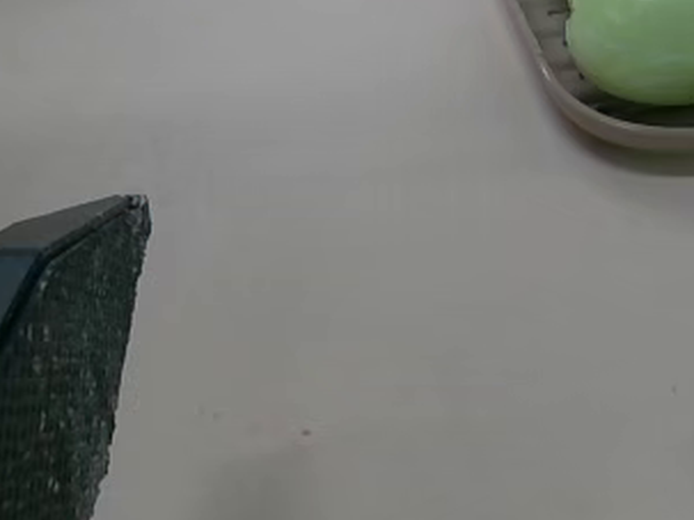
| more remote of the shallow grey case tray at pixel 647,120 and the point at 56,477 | shallow grey case tray at pixel 647,120 |
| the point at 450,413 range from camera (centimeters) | 12.8 |
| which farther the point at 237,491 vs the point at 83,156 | point at 83,156 |
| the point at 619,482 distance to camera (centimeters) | 11.8 |
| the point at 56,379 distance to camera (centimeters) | 7.7 |
